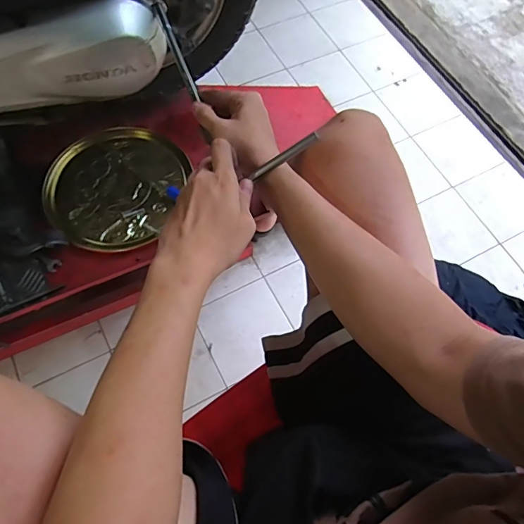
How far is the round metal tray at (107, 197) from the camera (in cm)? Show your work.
Opposite edges: (42, 186), (184, 186)
Real span: about 25.7 cm
Apparent span = 184 - 42 = 142 px
Focal length: about 430 px
Depth = focal length * real span / apparent span = 430 * 25.7 / 142 = 77.8 cm
